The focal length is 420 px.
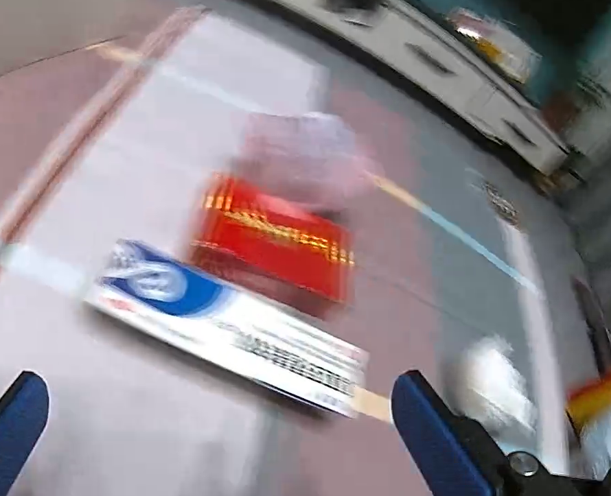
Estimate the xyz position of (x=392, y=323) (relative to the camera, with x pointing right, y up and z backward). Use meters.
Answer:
(0.061, -0.051, -0.283)

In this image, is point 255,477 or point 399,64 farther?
point 399,64

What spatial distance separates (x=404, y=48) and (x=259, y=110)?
1591 mm

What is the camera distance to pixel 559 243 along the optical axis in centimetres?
203.7

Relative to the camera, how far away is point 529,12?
1.656m

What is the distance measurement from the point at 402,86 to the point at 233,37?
1.618 m

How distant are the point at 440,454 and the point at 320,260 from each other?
0.539 ft

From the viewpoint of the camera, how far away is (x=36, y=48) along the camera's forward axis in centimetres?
22.8

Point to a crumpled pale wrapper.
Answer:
[303,152]

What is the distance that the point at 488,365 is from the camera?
261 millimetres

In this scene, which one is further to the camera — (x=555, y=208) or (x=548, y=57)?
(x=555, y=208)

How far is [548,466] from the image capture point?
304mm

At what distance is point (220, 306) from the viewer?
19.2cm

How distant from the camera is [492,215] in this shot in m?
0.490

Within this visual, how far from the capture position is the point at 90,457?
0.460 ft

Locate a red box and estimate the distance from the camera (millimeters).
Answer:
(276,241), 232 millimeters

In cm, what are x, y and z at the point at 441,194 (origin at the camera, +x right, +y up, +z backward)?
(14.8, 5.7, -43.8)

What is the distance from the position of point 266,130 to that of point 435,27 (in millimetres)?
1700

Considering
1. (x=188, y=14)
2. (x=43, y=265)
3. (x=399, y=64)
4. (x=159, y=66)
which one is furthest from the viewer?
(x=399, y=64)

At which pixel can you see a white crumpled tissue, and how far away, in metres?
(492, 379), 0.255 metres
